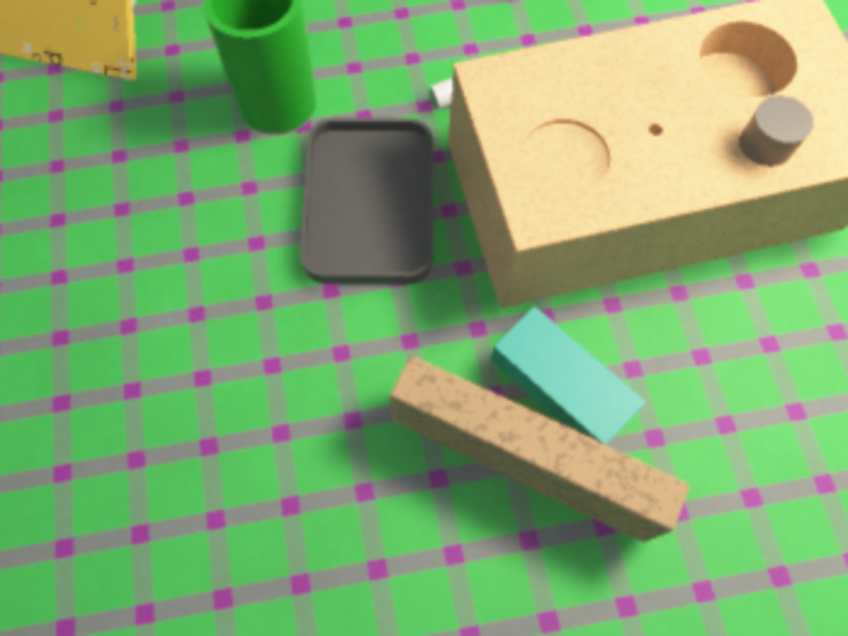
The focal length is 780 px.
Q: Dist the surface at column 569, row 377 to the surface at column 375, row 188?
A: 15.3 cm
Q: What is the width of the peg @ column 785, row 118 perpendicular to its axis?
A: 2.6 cm
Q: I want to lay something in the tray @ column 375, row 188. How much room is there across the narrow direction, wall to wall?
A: 6.7 cm
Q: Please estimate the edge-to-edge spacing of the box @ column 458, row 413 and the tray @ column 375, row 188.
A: 5.6 cm
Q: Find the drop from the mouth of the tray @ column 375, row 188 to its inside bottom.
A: 0.9 cm
